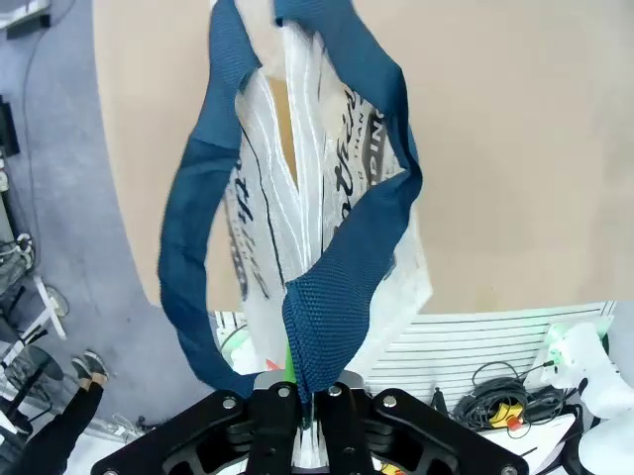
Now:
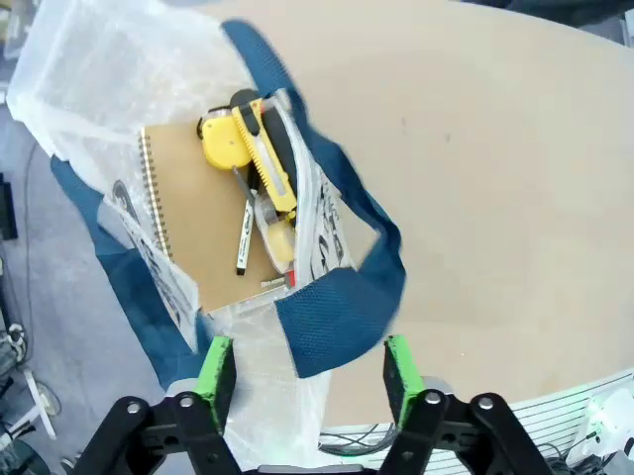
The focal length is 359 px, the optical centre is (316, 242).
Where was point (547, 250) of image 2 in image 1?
[480, 164]
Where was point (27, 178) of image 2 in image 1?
[25, 95]
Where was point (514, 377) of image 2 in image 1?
[445, 288]
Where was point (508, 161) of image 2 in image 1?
[435, 70]
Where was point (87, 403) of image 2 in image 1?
[92, 300]
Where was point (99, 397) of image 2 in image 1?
[103, 292]
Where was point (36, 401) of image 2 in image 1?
[46, 304]
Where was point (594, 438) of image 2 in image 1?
[553, 368]
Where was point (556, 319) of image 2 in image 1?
[491, 236]
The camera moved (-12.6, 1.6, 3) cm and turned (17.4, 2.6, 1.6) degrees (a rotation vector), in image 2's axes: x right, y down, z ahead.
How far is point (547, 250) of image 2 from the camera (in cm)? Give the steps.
Same point in image 1: (480, 164)
Lens distortion: too large to triangulate
Depth ≈ 43.6 cm
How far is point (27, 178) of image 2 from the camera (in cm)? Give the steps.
Same point in image 1: (25, 95)
Lens distortion: too large to triangulate
Depth ≈ 125.2 cm
